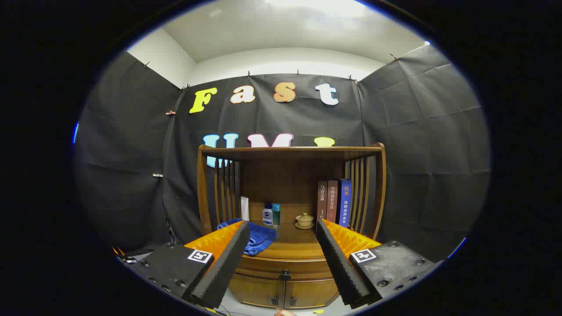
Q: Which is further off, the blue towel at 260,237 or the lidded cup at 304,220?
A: lidded cup
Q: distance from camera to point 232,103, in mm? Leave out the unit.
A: 1155
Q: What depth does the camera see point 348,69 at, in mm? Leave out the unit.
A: 1182
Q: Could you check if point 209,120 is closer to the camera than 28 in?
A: no
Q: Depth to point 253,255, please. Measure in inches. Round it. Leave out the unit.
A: 14
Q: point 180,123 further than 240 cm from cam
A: no
